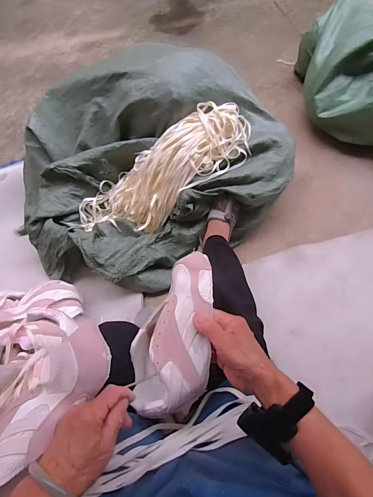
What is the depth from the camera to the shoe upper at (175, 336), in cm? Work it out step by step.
Edges: (178, 260), (172, 413)
True size across the view ~ 22.8 cm
Apparent size = sqrt((178 - 172)**2 + (413 - 260)**2) = 153 px
Focal length ~ 310 px
Depth = focal length * true size / apparent size = 310 * 22.8 / 153 = 46.2 cm
